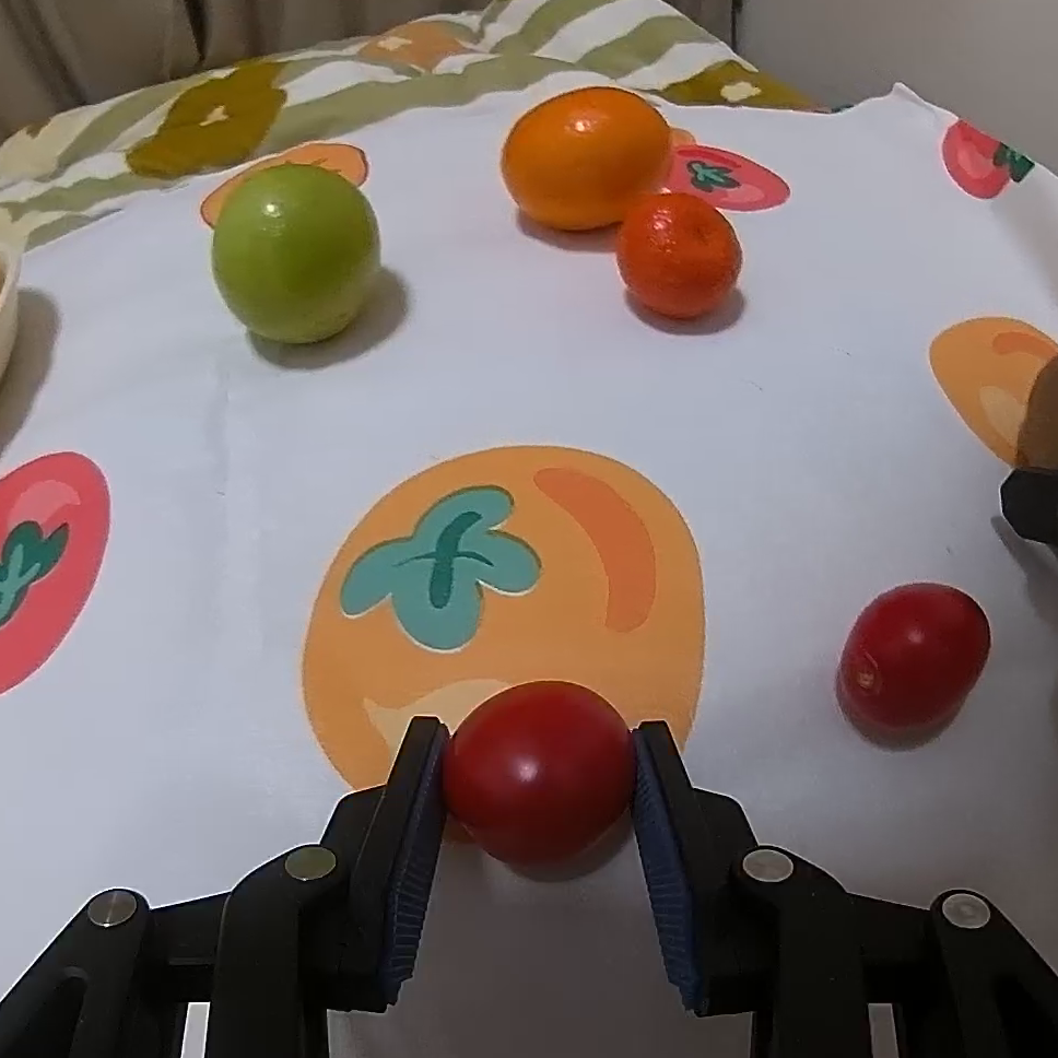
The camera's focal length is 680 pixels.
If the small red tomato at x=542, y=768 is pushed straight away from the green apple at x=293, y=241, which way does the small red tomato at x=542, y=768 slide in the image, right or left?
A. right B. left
A. right

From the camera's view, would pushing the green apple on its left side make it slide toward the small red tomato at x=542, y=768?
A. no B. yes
B. yes

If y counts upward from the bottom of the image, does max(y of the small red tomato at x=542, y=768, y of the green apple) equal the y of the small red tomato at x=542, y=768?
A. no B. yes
A. no

